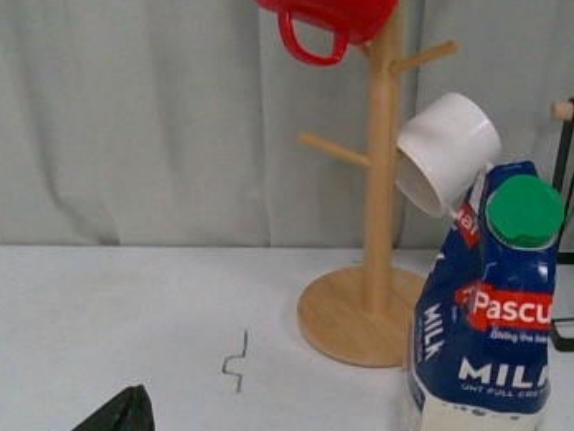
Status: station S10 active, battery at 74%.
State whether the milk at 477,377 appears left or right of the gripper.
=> right
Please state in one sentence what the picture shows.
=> The picture shows a milk carton beside a wooden stand with mugs hanging from it, on a pale surface.
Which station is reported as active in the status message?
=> The active station is S10.
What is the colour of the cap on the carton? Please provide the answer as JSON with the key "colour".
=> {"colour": "green"}
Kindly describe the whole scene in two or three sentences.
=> A wooden mug stand holds a red mug at the top and a white mug on a lower peg, with a blue and white milk carton standing at the right. The objects rest on a white surface that bears a dark squiggly mark, and a pale curtain-like backdrop hangs behind them. A dark object is partly visible at the lower left edge, and part of a black frame appears at the right edge.
